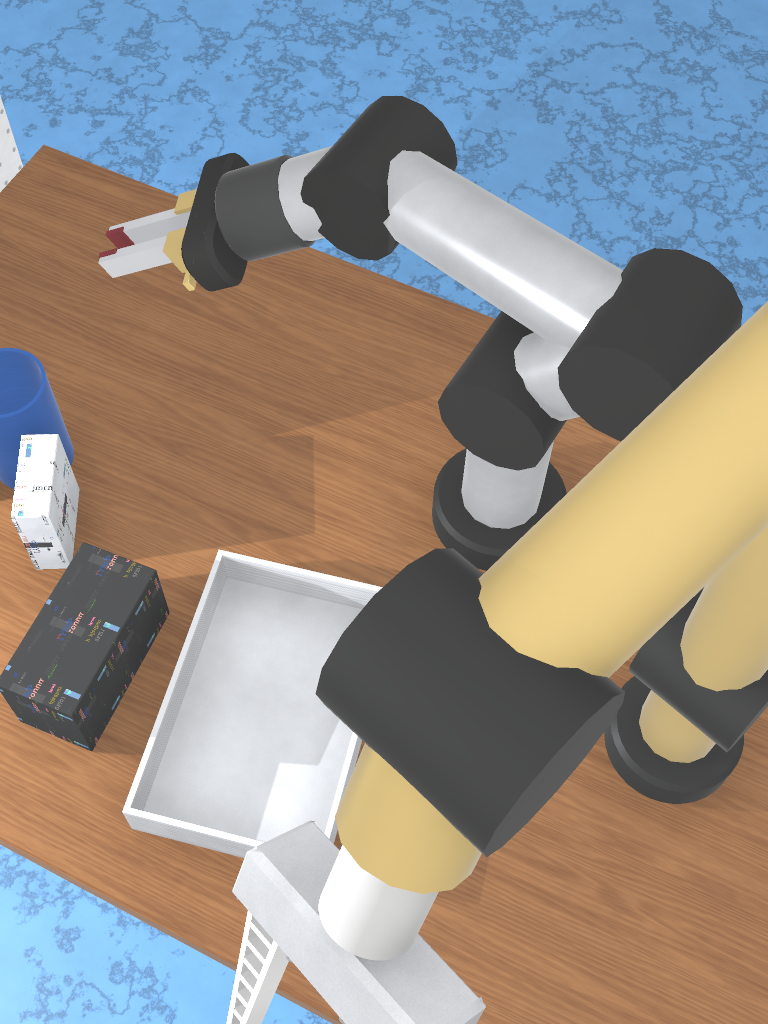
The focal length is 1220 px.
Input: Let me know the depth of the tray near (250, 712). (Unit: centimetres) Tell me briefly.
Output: Its depth is about 92.6 centimeters.
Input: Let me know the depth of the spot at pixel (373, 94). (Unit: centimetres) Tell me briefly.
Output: Its depth is about 223.6 centimeters.
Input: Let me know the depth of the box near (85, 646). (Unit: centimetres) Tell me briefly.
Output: Its depth is about 87.5 centimeters.
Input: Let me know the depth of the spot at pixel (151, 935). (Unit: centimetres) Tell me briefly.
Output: Its depth is about 147.9 centimeters.
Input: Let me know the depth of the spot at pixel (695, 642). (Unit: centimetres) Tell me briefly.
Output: Its depth is about 74.5 centimeters.
